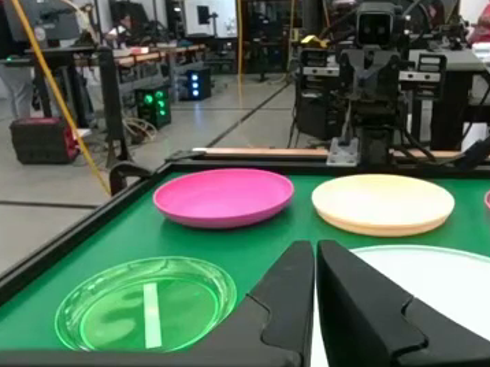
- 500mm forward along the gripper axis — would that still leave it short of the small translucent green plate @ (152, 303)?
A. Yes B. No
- B
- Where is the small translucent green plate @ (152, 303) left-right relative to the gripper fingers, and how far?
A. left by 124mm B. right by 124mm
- A
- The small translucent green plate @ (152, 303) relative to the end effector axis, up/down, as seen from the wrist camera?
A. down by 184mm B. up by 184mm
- A
